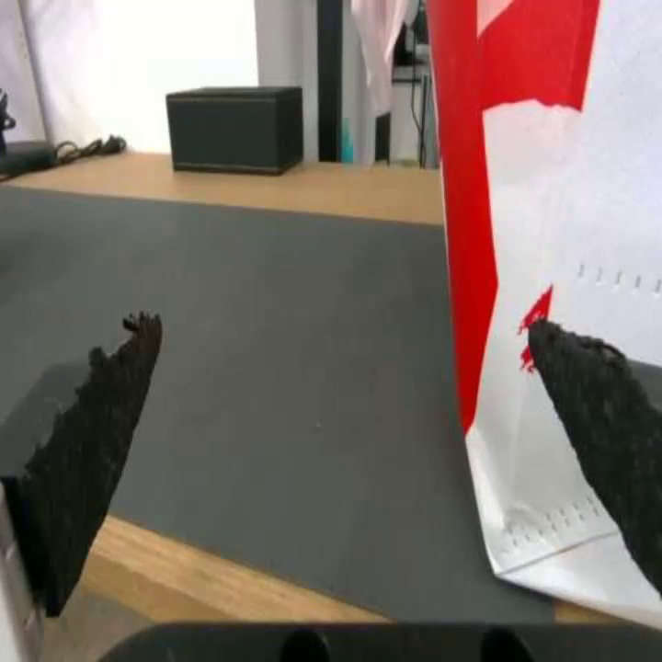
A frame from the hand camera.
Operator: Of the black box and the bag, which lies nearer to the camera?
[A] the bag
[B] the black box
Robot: [A]
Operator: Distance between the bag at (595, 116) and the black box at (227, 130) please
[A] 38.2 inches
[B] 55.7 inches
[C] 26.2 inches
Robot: [C]
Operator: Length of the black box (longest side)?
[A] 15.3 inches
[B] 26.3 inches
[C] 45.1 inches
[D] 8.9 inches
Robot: [D]
